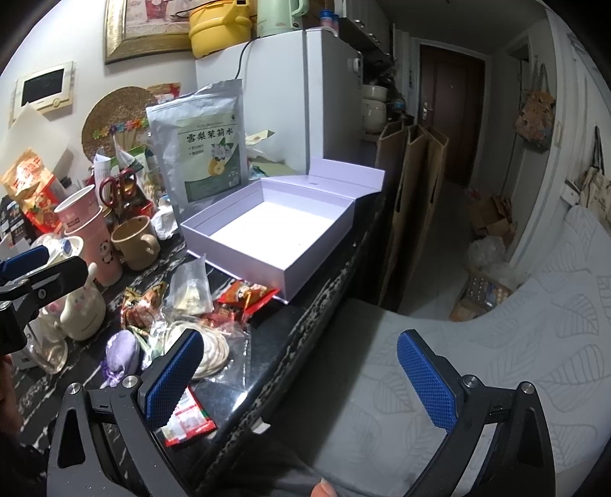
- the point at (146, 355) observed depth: 208 mm
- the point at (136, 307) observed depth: 229 mm
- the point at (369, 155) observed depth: 1186 mm
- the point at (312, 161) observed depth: 651 mm
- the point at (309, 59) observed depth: 460 mm
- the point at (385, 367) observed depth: 482 mm
